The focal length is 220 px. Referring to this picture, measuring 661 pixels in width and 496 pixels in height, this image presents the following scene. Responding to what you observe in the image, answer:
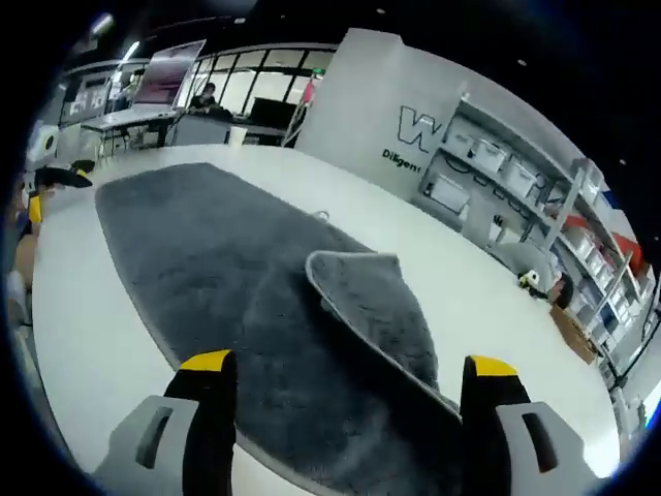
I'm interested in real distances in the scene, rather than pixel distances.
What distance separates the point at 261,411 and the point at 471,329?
336 millimetres

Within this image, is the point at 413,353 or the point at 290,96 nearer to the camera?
the point at 413,353

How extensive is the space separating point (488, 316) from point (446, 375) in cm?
24.0

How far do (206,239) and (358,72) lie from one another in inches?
116.36

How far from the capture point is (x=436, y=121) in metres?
2.056

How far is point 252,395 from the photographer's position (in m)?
0.121

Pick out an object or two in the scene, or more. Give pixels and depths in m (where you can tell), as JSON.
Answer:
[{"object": "screen", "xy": [165, 83]}, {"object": "towel", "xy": [185, 248], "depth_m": 0.206}]

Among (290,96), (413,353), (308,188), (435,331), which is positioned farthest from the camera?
(290,96)

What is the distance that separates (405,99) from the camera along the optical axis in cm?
207.2

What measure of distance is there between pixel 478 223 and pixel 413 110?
153.8cm

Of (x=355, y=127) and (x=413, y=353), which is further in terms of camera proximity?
(x=355, y=127)

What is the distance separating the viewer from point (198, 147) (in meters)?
0.594

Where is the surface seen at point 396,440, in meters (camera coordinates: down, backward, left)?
(0.144, -0.124, -0.042)

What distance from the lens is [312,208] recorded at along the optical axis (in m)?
0.458

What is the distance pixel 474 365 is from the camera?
8.3cm

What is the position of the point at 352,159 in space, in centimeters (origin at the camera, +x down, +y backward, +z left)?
(-124.9, -258.7, -13.3)

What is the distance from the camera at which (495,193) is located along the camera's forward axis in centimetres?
207.1

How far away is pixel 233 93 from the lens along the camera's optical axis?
3328mm
